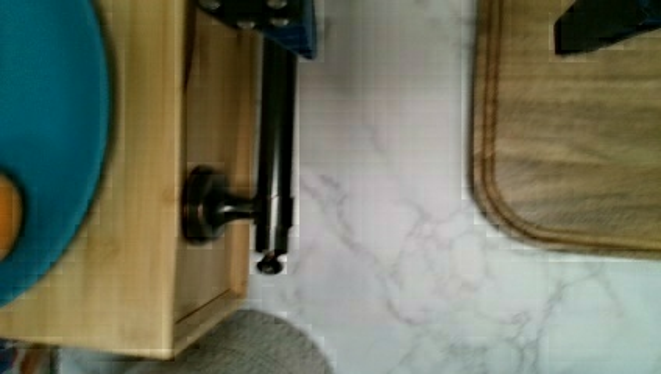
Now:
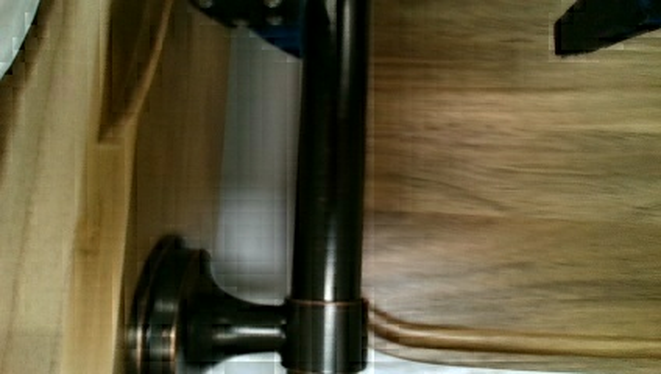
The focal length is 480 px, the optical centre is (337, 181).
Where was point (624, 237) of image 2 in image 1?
out of view
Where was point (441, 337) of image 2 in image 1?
[563, 238]
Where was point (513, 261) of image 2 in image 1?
[614, 191]
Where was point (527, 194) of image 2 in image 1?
[626, 148]
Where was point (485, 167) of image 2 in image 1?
[598, 130]
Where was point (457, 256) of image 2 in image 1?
[576, 188]
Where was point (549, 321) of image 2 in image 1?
[636, 229]
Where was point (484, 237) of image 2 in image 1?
[594, 176]
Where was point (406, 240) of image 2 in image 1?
[541, 178]
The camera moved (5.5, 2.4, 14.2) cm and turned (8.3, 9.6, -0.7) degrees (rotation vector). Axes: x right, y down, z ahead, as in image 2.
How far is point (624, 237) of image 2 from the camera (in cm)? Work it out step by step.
In image 1: out of view, so can't triangulate
Depth by eye ≈ 21.5 cm
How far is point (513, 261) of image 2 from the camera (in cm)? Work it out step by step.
In image 1: (614, 191)
Lens distortion: small
Corrected for the turn = (614, 191) rotated by (-8.3, -9.6, 0.7) degrees = (518, 261)
Parallax in x = 518 - 513 = 5 px, too small to triangulate
Depth by eye ≈ 21.4 cm
